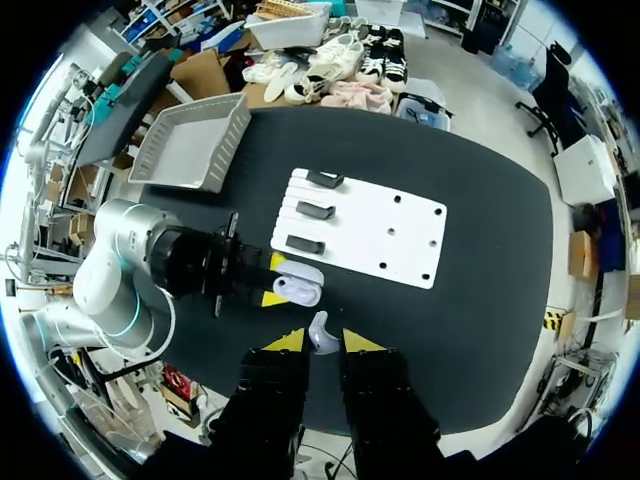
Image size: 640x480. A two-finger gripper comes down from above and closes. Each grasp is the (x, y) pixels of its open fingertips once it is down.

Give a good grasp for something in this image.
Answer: [[314, 224], [320, 202]]

